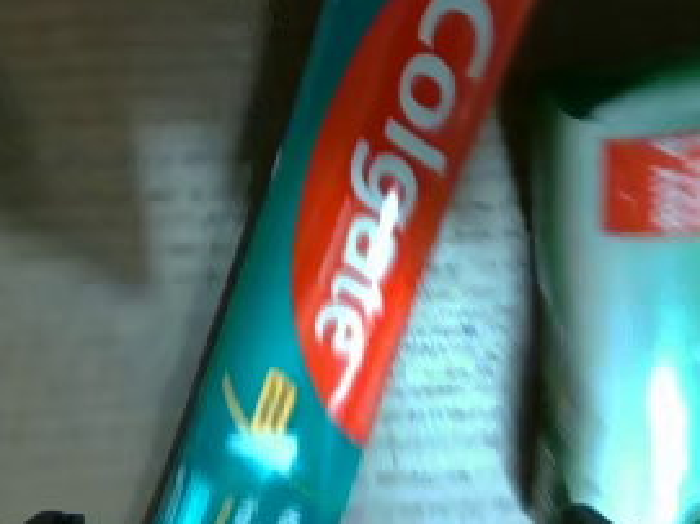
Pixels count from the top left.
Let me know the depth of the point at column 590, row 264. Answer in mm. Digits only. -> 96
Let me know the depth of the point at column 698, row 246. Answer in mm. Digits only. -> 92
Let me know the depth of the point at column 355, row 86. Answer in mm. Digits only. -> 89
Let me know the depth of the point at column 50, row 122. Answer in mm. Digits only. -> 107
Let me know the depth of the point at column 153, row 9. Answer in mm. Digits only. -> 101
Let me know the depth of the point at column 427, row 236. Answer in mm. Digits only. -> 99
